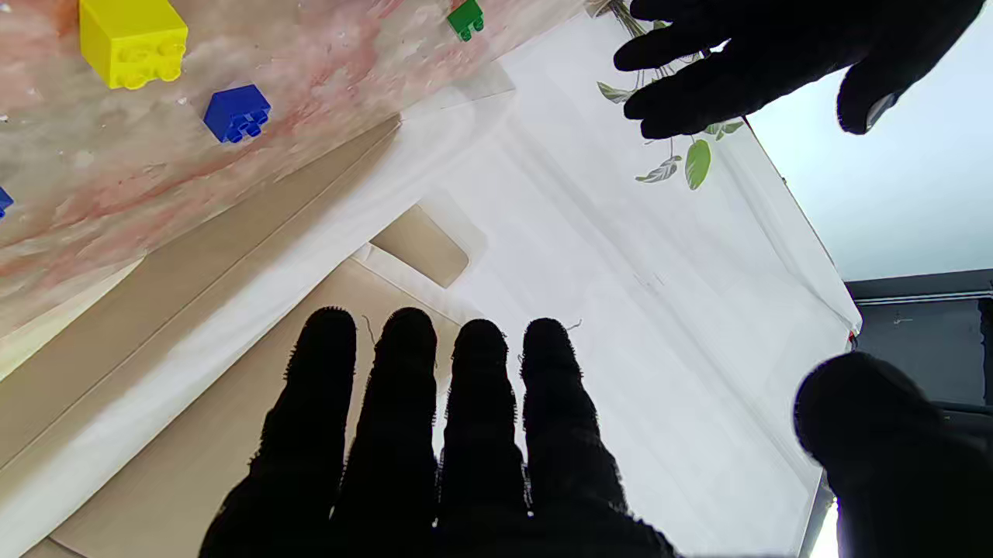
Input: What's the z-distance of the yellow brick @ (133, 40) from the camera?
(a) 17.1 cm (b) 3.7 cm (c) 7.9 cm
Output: a
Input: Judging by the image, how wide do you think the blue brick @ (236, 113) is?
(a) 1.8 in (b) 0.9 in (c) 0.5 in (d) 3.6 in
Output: a
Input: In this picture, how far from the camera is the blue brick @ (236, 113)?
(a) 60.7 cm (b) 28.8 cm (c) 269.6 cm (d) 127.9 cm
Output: b
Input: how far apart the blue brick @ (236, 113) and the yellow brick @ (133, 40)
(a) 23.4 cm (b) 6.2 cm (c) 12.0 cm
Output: c
